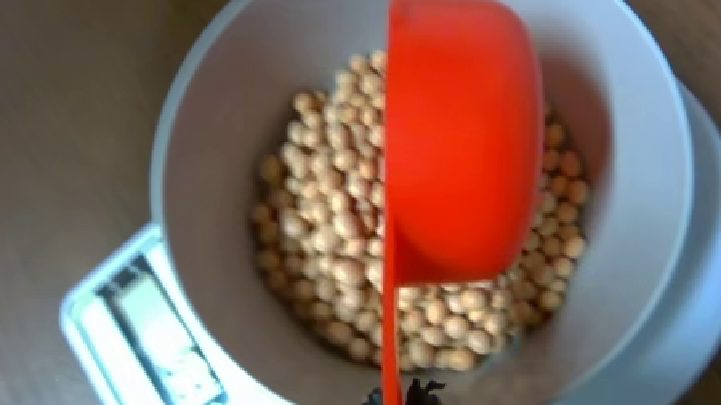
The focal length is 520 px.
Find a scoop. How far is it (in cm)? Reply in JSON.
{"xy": [463, 116], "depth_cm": 8.9}
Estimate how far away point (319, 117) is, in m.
0.15
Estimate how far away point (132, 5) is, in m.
0.23
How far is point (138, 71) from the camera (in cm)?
22.6
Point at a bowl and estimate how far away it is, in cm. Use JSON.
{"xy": [303, 20], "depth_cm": 13.8}
